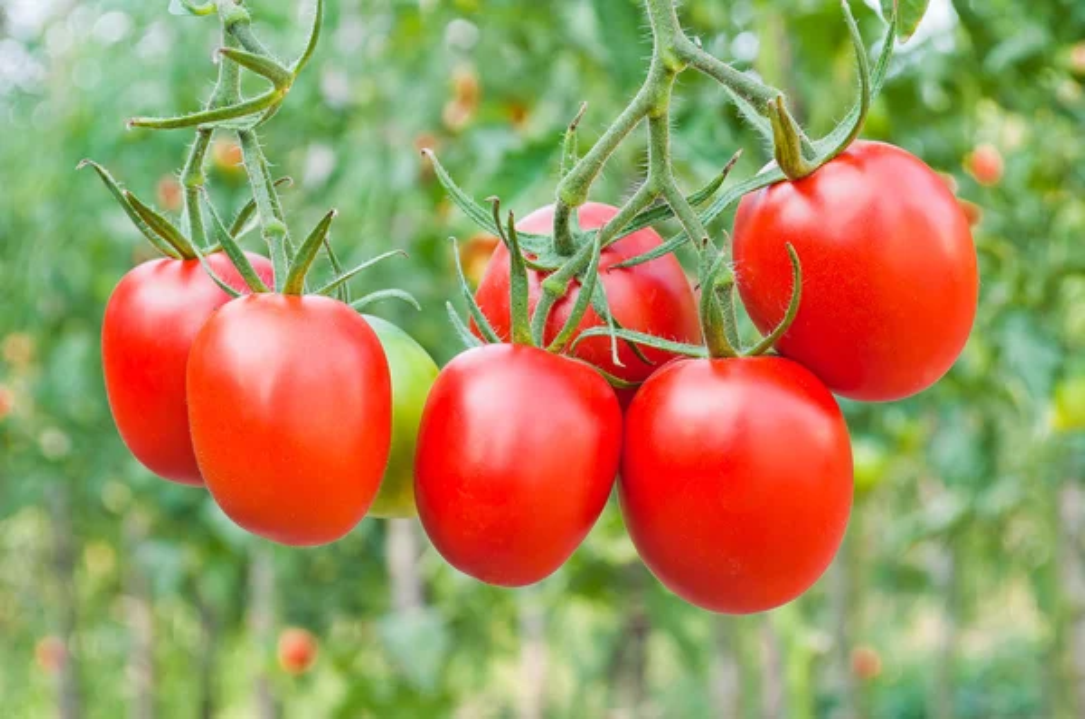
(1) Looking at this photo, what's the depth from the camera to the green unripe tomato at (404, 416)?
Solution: about 19 inches
